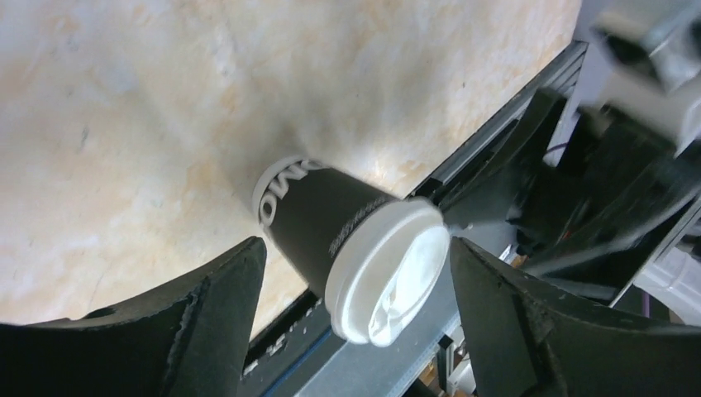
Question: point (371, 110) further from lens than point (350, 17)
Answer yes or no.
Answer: Yes.

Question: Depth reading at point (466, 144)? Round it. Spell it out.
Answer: Forty-six centimetres.

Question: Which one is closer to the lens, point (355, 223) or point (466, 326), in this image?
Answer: Point (466, 326).

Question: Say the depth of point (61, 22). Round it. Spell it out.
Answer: Fourteen centimetres.

